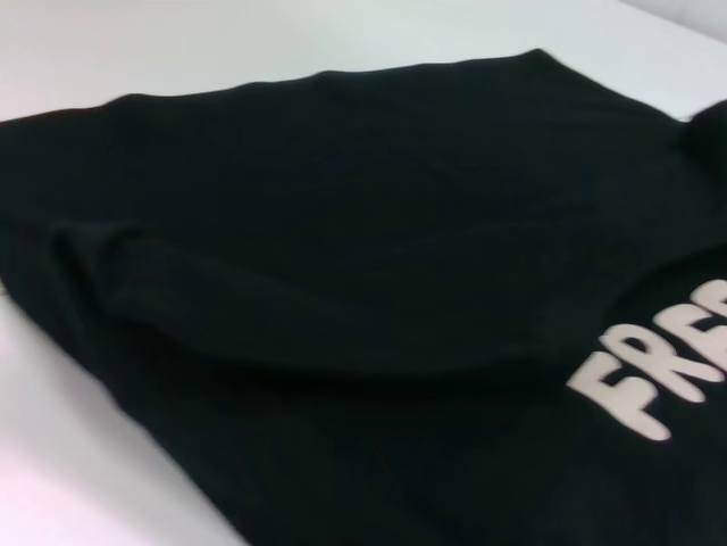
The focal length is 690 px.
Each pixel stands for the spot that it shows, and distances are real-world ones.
[INFO] distance the spot at pixel 191,499 to the spot at pixel 399,429: 7.8 cm.
[INFO] depth of the spot at pixel 699,452: 27.1 cm.
[INFO] the spot at pixel 197,527 distance from viewpoint: 21.7 cm.
[INFO] the spot at pixel 290,135 camera range: 43.9 cm.
[INFO] distance from camera to the spot at pixel 209,148: 40.9 cm.
